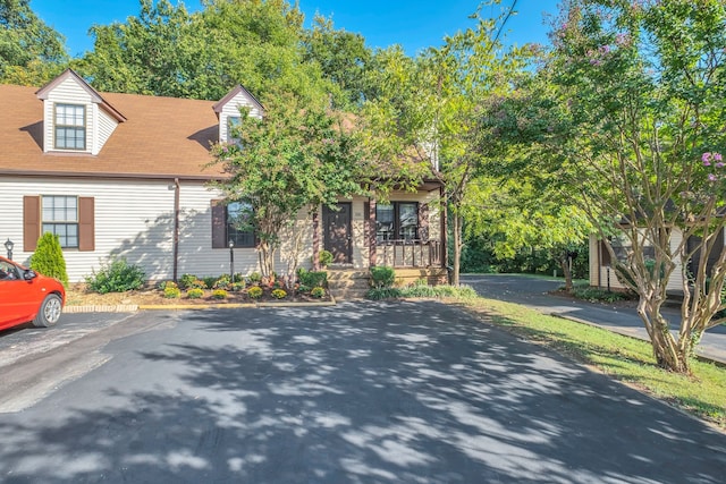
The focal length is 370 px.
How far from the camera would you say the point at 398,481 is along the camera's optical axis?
258 centimetres

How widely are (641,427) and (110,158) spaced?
13916 millimetres

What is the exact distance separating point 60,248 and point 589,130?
40.7 feet

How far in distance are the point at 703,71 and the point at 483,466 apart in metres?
5.28

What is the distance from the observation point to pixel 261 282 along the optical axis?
11219mm

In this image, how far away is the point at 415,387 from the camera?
4.27 m

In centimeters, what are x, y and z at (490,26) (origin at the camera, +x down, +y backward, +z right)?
(-573, -977, 339)

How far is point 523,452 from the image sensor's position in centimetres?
297

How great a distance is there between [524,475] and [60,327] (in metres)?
8.10

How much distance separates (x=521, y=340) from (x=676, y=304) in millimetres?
7778

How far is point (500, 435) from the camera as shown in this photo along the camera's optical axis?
10.6 ft

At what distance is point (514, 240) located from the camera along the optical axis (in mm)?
12570

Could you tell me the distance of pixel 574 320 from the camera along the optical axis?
889 cm

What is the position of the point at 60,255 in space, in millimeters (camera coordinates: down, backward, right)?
(362, -9781, -8044)

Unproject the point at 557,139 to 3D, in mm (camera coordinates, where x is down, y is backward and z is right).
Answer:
(-1421, -5117, 2708)

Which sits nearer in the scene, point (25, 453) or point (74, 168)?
point (25, 453)

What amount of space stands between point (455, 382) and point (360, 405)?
4.29ft

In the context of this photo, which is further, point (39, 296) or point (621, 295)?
point (621, 295)

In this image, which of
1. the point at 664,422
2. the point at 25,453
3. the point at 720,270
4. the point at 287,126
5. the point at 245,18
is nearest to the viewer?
the point at 25,453

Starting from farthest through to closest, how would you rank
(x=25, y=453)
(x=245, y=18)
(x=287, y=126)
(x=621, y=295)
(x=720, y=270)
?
(x=245, y=18) > (x=621, y=295) > (x=287, y=126) > (x=720, y=270) > (x=25, y=453)

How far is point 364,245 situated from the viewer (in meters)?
13.0

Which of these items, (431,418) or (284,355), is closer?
(431,418)

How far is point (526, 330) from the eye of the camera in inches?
285
